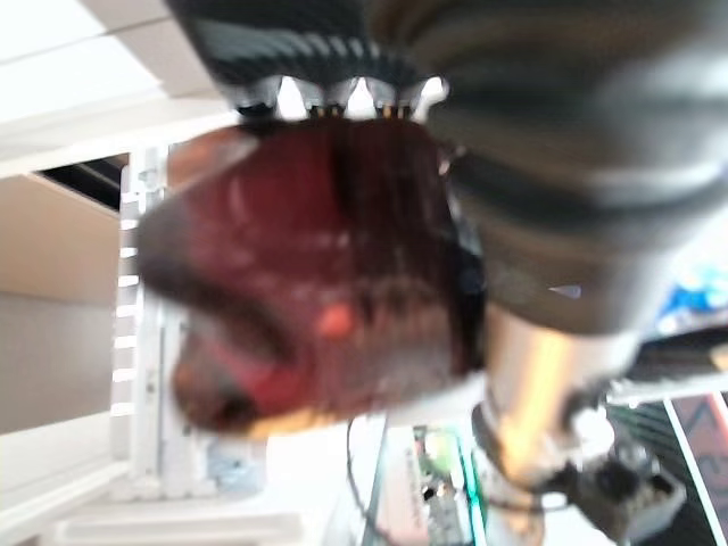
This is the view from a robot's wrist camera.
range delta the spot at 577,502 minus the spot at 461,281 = 0.129 metres
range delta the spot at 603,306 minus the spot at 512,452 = -0.107 metres
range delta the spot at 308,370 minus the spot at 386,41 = 0.042 metres
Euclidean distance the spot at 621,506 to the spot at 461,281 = 0.220 metres
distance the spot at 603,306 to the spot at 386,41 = 0.067 metres
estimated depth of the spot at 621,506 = 0.223 metres
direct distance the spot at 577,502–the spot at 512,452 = 0.110 metres
